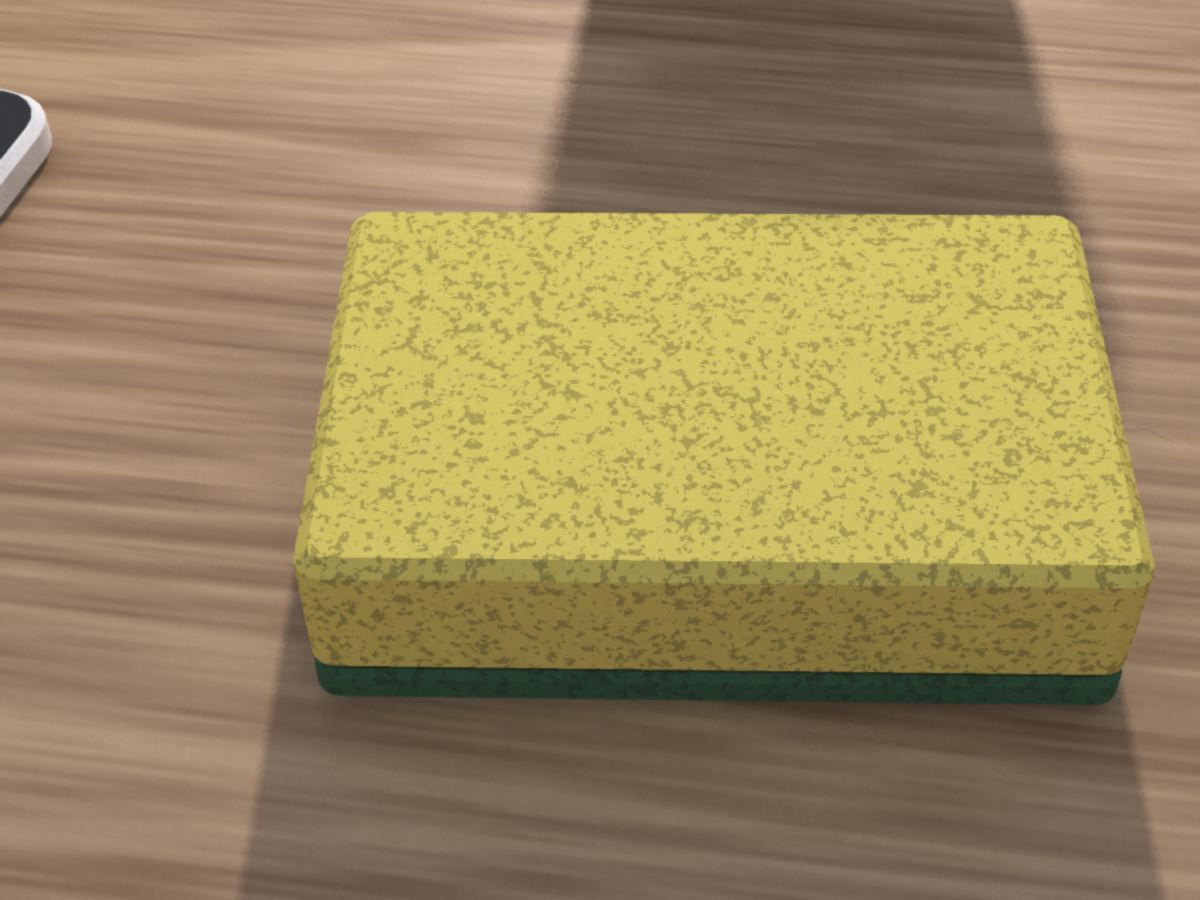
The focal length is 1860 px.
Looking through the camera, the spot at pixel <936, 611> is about 23.6 cm away.
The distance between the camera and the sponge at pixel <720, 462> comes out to 24.4 cm.
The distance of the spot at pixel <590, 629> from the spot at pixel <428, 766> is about 2.9 cm.
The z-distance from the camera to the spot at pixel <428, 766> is 24.7 cm.
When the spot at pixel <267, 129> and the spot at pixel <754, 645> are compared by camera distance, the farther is the spot at pixel <267, 129>.
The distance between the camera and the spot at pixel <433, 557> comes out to 23.4 cm.
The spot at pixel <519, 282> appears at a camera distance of 26.9 cm.
